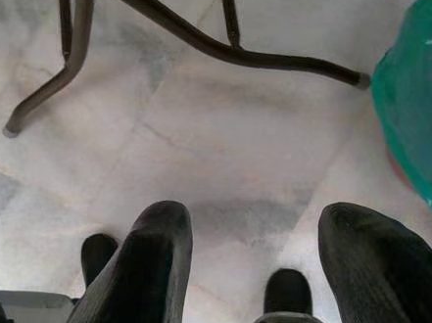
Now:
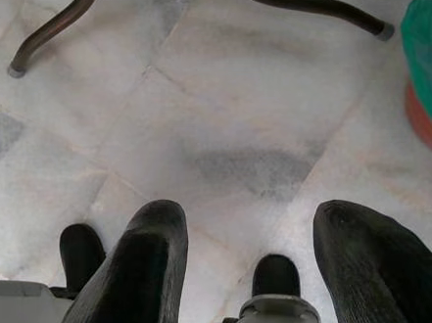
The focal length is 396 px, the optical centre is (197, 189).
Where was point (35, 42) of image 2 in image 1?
[27, 107]
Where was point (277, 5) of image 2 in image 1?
[254, 66]
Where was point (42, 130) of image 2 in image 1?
[37, 187]
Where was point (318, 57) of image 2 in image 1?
[300, 107]
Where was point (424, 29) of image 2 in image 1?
[391, 91]
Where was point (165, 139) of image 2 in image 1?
[155, 192]
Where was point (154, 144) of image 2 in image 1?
[145, 197]
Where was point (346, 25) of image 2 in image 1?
[325, 76]
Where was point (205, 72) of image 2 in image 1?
[191, 126]
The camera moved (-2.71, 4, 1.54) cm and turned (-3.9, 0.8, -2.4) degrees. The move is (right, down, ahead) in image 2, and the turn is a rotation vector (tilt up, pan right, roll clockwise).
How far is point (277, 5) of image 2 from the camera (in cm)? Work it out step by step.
In image 1: (254, 66)
Lens distortion: small
Corrected for the turn = (254, 66) rotated by (3.9, -0.8, 2.4) degrees = (255, 39)
Disparity in y = 39 - 5 = 34 px
Pixels from centre = 39 - 189 = -150 px
Depth = (focal length * move down - pixels from centre * move ahead) / disparity = (396 * 4 - (-150) * 1.54) / 34 = (1584 - (-231)) / 34 = 1815 / 34 = 53.4 cm
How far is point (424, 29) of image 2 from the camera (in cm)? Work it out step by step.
In image 1: (391, 91)
Lens distortion: small
Corrected for the turn = (391, 91) rotated by (3.9, -0.8, 2.4) degrees = (392, 71)
Disparity in y = 71 - 29 = 42 px
Pixels from centre = 71 - 189 = -118 px
Depth = (focal length * move down - pixels from centre * move ahead) / disparity = (396 * 4 - (-118) * 1.54) / 42 = (1584 - (-181.72)) / 42 = 1765.72 / 42 = 42.0 cm
